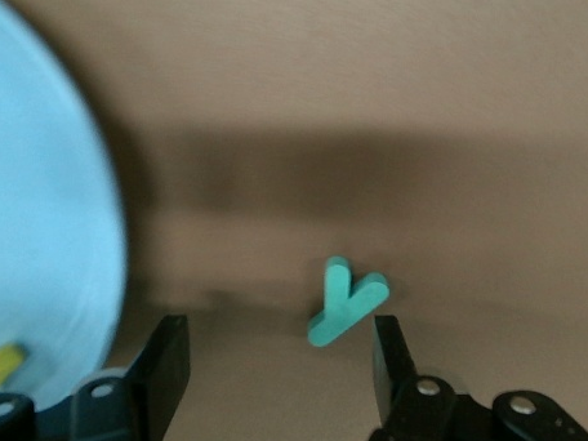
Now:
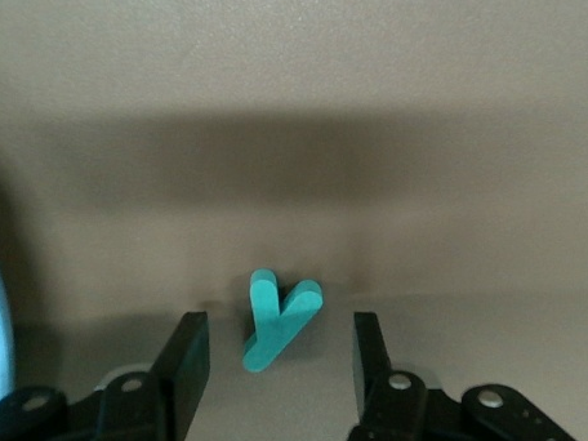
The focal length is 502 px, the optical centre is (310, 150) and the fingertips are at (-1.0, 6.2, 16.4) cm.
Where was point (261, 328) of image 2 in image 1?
[329, 308]
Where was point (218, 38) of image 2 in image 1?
[332, 47]
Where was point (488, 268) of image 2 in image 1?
[536, 289]
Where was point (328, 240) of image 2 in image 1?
[397, 240]
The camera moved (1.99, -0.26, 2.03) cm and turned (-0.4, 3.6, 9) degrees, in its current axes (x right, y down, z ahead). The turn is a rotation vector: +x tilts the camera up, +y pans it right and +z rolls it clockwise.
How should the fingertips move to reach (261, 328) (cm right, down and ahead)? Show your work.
Same point in image 1: (329, 308)
Lens distortion: small
Corrected for the turn = (329, 308) rotated by (0.4, -3.6, -9) degrees = (322, 301)
Disparity in x = 322 − 261 = 61 px
Pixels from centre = 322 − 310 = 12 px
Depth = (focal length × move right − pixels from centre × move ahead) / disparity = (502 × 1.99 − 12 × 2.03) / 61 = (998.98 − 24.36) / 61 = 974.62 / 61 = 16.0 cm
Right of the camera = (x − centre x) × depth / focal length = (261 − 310) × 16.0 / 502 = -1.6 cm
Down from the camera = (y − centre y) × depth / focal length = (328 − 150) × 16.0 / 502 = 5.7 cm
From the fingertips = (right, down, depth) − fingertips = (-1.6, 5.7, 16.0) − (-1.0, 6.2, 16.4) = (-0.6, -0.5, -0.4) cm
Would the fingertips close on that exact spot? yes
